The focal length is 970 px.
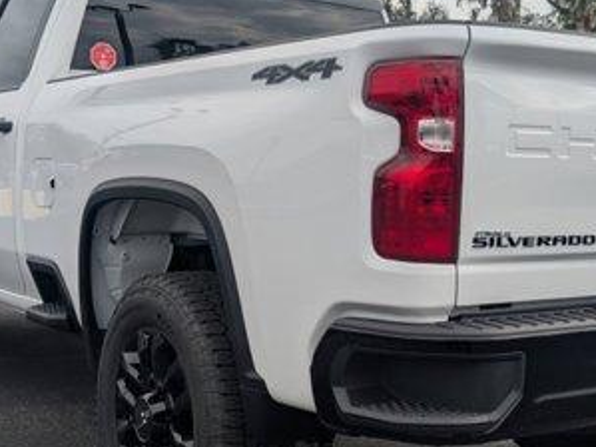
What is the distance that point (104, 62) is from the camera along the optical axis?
406 cm

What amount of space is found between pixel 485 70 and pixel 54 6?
242 centimetres

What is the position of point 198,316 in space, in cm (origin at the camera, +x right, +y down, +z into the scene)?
(-28, 26, 277)

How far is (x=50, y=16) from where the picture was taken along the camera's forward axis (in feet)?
13.5

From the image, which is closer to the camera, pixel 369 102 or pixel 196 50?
pixel 369 102

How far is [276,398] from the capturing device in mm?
2482

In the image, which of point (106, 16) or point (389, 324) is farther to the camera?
point (106, 16)

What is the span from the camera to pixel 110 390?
10.5 feet

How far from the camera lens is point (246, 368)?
8.50ft

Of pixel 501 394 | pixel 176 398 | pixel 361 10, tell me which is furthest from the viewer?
pixel 361 10

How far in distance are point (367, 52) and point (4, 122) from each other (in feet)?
7.54

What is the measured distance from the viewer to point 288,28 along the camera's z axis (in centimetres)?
442

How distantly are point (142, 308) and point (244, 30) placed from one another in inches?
69.3

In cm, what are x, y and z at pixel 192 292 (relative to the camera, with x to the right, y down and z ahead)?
(-31, 20, 286)

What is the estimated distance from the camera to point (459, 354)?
6.93 feet

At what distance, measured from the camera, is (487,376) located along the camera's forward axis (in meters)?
2.14

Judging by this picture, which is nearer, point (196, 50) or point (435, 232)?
point (435, 232)

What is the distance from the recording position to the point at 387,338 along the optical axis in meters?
2.16

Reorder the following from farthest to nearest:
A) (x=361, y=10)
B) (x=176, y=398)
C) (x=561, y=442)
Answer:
(x=361, y=10), (x=561, y=442), (x=176, y=398)

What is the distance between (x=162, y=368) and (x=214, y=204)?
62cm

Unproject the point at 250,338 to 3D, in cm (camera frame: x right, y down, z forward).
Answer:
(-12, 30, 256)

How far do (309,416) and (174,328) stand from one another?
0.50 meters

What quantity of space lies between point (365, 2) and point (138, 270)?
1892mm
